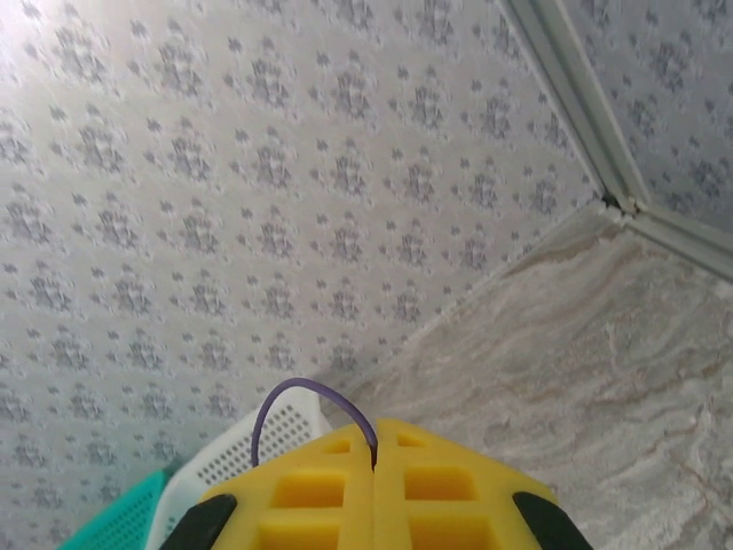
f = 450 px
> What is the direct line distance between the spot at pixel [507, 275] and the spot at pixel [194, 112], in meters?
0.415 meters
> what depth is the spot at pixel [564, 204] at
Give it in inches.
23.3 inches
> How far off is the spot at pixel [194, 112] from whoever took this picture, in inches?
18.0 inches
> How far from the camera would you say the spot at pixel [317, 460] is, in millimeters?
74 millimeters
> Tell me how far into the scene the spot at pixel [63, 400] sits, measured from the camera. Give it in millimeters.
579 millimeters
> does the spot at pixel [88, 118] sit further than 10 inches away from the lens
Yes
